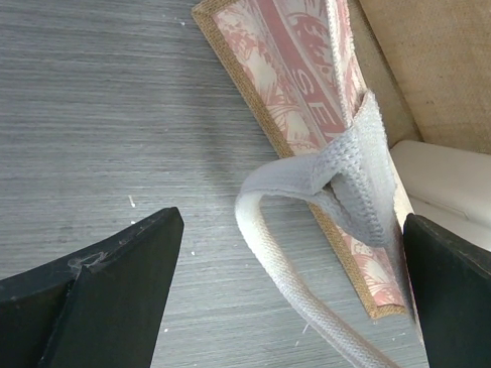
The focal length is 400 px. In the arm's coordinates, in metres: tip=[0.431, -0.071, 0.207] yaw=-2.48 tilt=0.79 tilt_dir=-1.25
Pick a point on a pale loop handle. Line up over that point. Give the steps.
Pale loop handle: at (343, 178)
Going straight down, the gripper lands at: (219, 159)
Error right in the picture ~ 0.000 m
Error up in the picture ~ 0.021 m, after correcting for the viewing angle (in raw pixels, the point is below the landing spot)
Picture right, in the arm's axes = (cos(yaw), sin(yaw)) = (cos(-2.48), sin(-2.48)) = (-0.789, -0.614)
Picture up, in the arm's axes = (-sin(yaw), cos(yaw)) = (0.614, -0.789)
Move = error right * picture right + error up * picture up = 0.000 * (-0.789, -0.614) + 0.021 * (0.614, -0.789) = (0.013, -0.017) m
Target = tip + move = (0.431, -0.071) + (0.013, -0.017) = (0.444, -0.088) m
Length of the move = sqrt(0.013**2 + (-0.017)**2) = 0.021 m
Lined up to begin with (within 0.02 m)? 0.021 >= 0.02, so no
